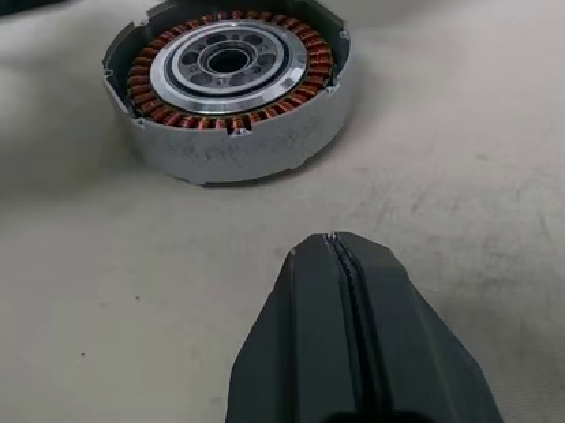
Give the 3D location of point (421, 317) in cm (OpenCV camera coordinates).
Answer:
(1.8, 1.4, 7.1)

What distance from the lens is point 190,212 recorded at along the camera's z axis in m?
0.183

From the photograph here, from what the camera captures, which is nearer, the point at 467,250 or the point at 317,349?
the point at 317,349

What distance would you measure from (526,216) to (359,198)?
0.053 metres

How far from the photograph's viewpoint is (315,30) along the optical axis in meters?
0.211

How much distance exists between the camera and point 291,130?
180 mm

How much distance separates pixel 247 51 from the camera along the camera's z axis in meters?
0.203

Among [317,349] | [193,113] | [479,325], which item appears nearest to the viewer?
[317,349]

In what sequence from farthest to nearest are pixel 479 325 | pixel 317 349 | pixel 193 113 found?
1. pixel 193 113
2. pixel 479 325
3. pixel 317 349

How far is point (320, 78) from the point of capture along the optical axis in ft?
0.629

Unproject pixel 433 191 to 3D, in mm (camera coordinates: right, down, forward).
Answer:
(50, -7, 182)

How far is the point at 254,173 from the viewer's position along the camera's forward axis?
186mm

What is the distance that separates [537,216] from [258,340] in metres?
0.131

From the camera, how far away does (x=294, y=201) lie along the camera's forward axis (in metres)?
0.184

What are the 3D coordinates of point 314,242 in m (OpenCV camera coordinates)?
(0.005, 0.005, 0.090)

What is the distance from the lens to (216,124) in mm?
181

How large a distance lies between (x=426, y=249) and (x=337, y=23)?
0.093 m

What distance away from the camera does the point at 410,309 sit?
0.235ft

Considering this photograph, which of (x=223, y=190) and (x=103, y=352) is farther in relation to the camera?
(x=223, y=190)

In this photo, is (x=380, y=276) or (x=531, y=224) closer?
(x=380, y=276)

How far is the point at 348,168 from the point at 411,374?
0.437ft

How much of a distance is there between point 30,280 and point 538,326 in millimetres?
151

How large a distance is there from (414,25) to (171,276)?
16.0 cm
